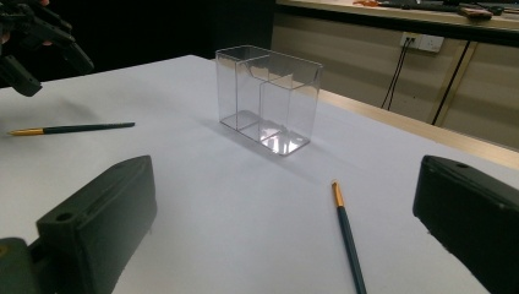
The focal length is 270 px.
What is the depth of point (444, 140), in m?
0.401
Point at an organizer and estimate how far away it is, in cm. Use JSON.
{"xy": [269, 98], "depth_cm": 29.2}
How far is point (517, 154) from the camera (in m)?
0.377
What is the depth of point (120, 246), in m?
0.068
